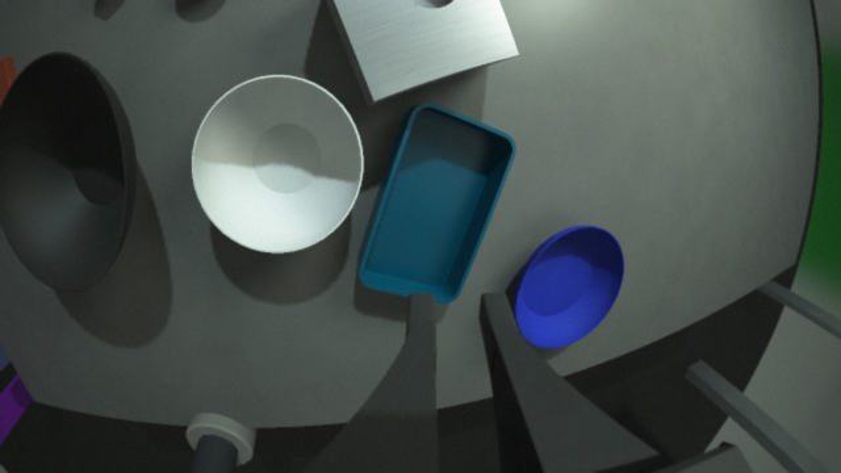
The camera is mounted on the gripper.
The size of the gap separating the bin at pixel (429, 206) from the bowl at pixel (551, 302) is 2 inches.
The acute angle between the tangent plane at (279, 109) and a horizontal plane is 38°.
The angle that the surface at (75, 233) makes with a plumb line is 41°.
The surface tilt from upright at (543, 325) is 48°.
